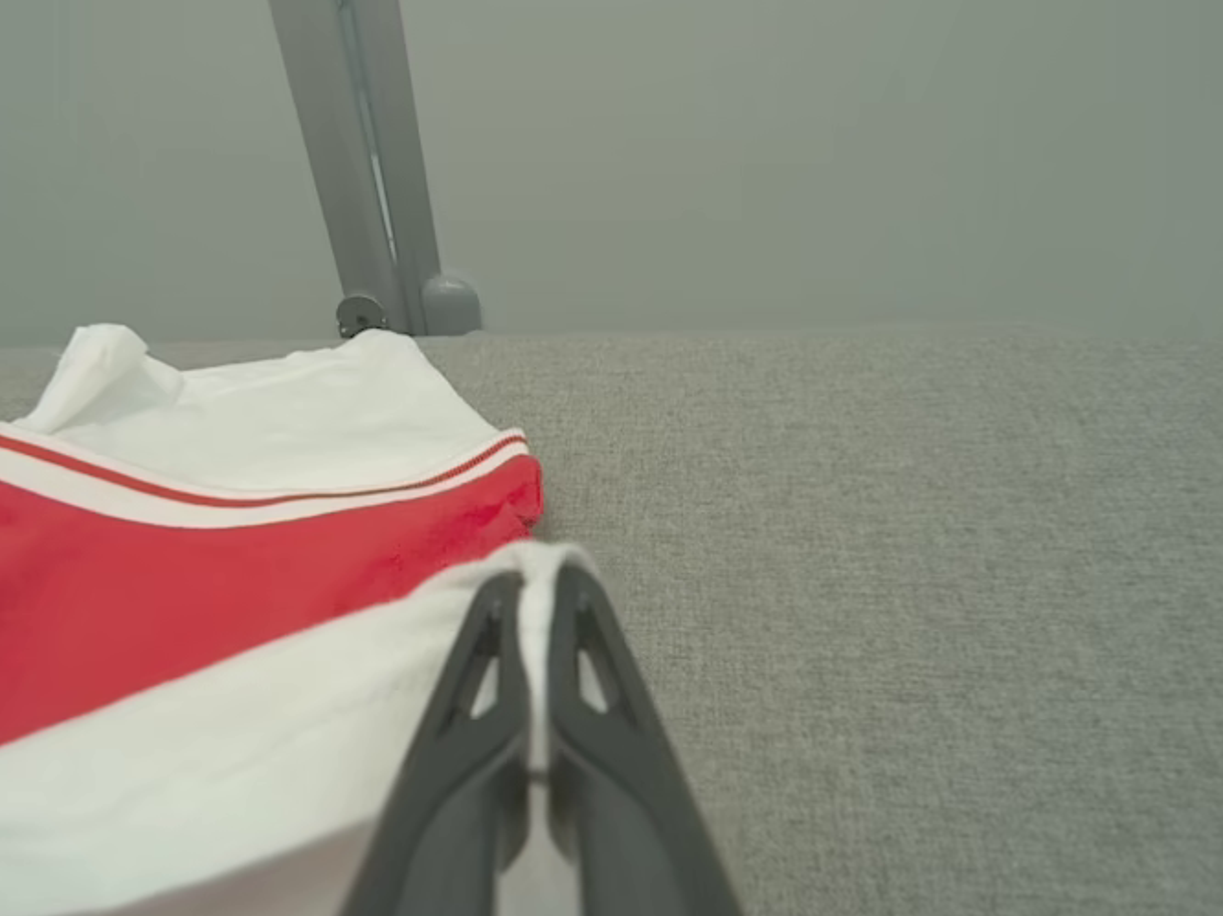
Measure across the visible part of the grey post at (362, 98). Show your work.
True size ≈ 7.6 cm
Edge pixels: (295, 114), (412, 87)
Size in the image = √((412 − 295)² + (114 − 87)²) = 120 px
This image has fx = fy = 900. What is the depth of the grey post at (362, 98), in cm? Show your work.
Distance from the camera = focal length × true size ÷ size in the image = 900 × 7.6 ÷ 120 = 57.0 cm
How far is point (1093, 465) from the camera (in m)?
0.236
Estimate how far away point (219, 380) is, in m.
0.303
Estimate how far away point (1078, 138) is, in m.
0.523
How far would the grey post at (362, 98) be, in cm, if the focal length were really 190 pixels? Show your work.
Distance from the camera = focal length × true size ÷ size in the image = 190 × 7.6 ÷ 120 = 12.0 cm
